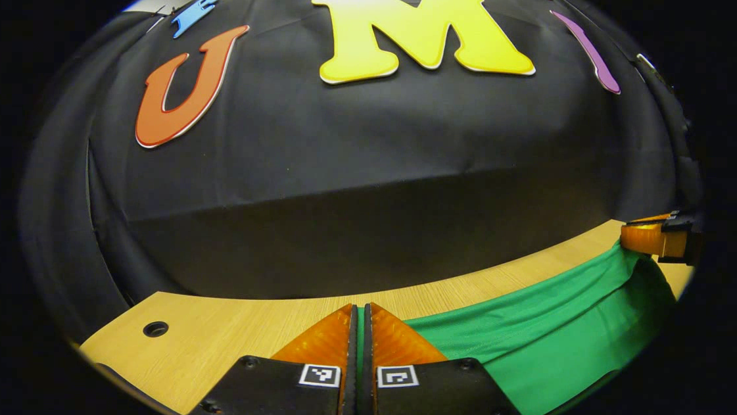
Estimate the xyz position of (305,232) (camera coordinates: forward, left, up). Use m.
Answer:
(0.235, 0.073, -0.033)

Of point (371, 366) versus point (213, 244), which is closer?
point (371, 366)

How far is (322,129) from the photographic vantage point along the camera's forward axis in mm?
213

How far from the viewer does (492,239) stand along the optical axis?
0.244 m

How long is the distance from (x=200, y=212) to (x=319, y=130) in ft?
0.685

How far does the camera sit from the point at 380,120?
21.3 cm

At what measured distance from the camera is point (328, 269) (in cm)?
24.8

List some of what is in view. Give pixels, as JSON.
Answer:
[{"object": "green shirt", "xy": [540, 336]}, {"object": "wooden table", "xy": [212, 336]}]

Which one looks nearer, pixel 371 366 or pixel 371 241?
pixel 371 366

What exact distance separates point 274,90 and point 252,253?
238 mm

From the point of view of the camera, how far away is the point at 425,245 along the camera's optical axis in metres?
0.243

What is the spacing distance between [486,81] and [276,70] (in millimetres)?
279

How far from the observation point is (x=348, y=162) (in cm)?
21.8

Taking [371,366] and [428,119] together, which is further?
[428,119]

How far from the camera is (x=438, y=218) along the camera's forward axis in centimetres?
23.5

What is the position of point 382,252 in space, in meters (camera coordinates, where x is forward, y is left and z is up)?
(0.244, -0.016, -0.061)

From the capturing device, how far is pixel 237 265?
0.801 feet

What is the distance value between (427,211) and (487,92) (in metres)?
0.199
